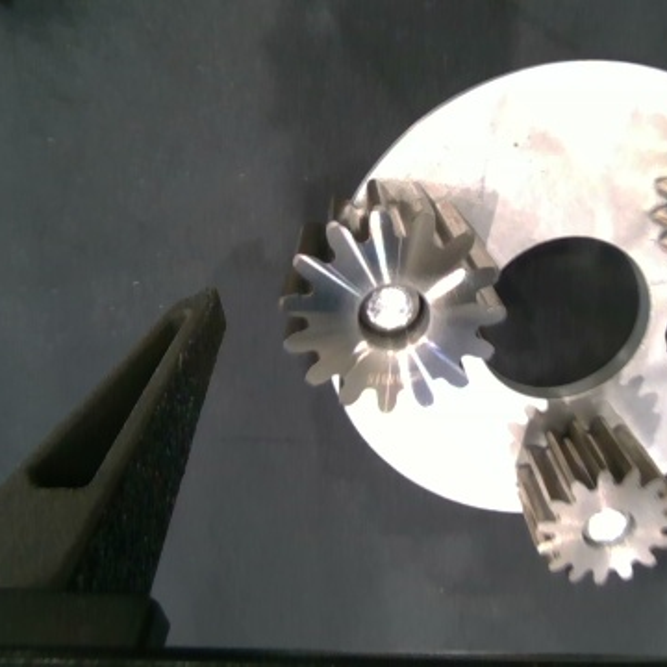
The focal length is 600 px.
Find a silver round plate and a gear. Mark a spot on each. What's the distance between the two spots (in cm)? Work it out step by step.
Silver round plate: pixel (541, 149), depth ≈ 15.3 cm
Gear: pixel (399, 304), depth ≈ 13.8 cm
Gap across the image ≈ 5.5 cm
Depth gap = 15.3 − 13.8 = 1.5 cm
Distance = √(gap across the image² + depth gap²) = √(5.5² + 1.5²) = 5.7 cm
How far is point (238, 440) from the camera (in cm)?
19.4
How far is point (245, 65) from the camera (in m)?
0.15
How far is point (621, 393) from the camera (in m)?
0.18
